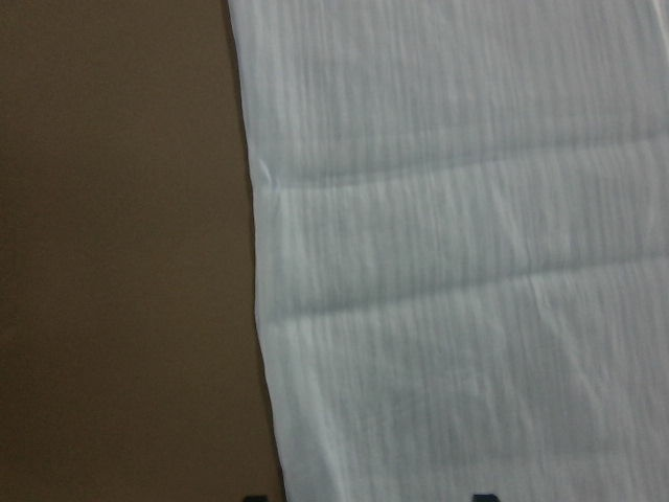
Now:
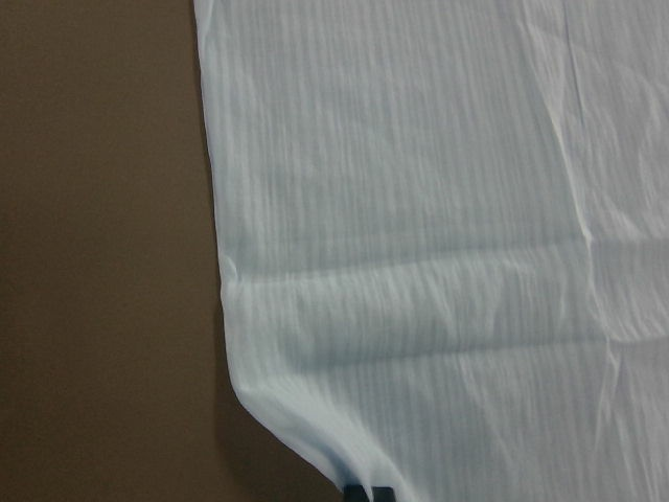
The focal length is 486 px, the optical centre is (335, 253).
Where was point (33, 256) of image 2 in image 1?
[33, 157]
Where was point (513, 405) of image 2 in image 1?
[593, 329]
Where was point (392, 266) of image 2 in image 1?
[452, 168]
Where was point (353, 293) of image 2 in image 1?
[406, 199]
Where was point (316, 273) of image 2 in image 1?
[361, 177]
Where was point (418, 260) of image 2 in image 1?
[483, 161]
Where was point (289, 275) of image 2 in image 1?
[330, 178]
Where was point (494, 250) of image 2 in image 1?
[575, 149]
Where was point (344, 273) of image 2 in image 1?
[394, 177]
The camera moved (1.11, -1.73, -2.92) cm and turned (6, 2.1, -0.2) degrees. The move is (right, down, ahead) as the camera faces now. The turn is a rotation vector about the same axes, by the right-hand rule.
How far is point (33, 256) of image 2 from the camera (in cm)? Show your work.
Same point in image 1: (33, 157)
Lens distortion: small
Without the rotation = (33, 157) rotated by (-6, -2.1, 0.2) degrees = (13, 206)
Shift in y = 206 − 256 = -50 px
Pixels from centre = 206 − 253 = -47 px
Depth = (focal length × move down − pixels from centre × move ahead) / shift = (486 × (-1.73) − (-47) × (-2.92)) / (-50) = (-840.78 − 137.24) / (-50) = -978.02 / (-50) = 19.6 cm
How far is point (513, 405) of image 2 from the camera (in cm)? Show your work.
Same point in image 1: (593, 329)
Lens distortion: small
Without the rotation = (593, 329) rotated by (-6, -2.1, 0.2) degrees = (576, 381)
Shift in x = 576 − 513 = 63 px
Pixels from centre = 576 − 335 = 241 px
Depth = (focal length × move right − pixels from centre × move ahead) / shift = (486 × 1.11 − 241 × (-2.92)) / 63 = (539.46 − (-703.72)) / 63 = 1243.18 / 63 = 19.7 cm
